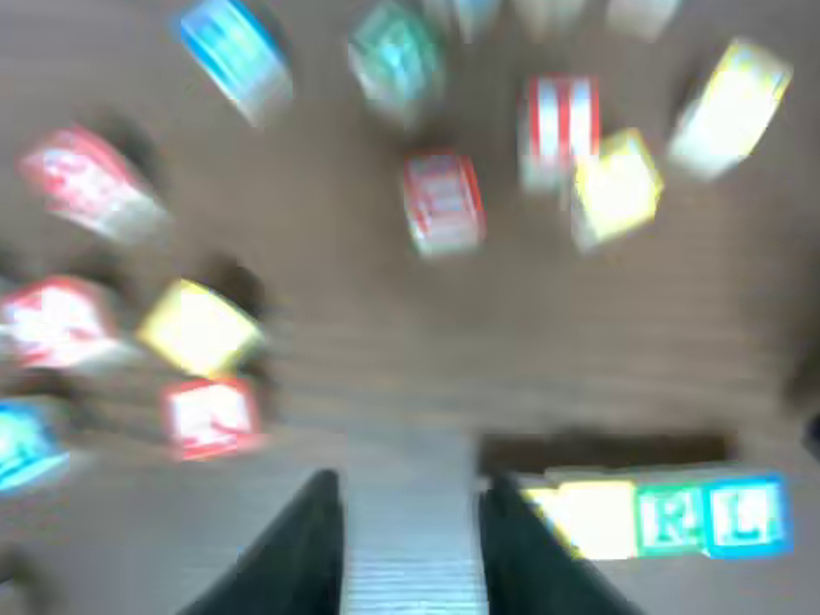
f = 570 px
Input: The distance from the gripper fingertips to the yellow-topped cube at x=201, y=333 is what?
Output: 163 mm in a straight line.
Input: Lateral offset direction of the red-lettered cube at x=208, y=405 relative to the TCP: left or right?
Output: Easy: left.
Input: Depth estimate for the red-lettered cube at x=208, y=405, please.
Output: The red-lettered cube at x=208, y=405 sits about 230 mm away.
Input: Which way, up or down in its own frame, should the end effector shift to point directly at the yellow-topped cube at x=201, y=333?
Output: It's down in the gripper's frame.
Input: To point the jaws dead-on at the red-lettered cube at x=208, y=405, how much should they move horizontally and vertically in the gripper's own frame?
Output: It's 81 mm left and 67 mm down in the gripper's frame.
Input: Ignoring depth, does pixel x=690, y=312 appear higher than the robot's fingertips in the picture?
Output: Yes.
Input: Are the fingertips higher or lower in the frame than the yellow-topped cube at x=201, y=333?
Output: In the frame, the fingertips appear lower than the yellow-topped cube at x=201, y=333.
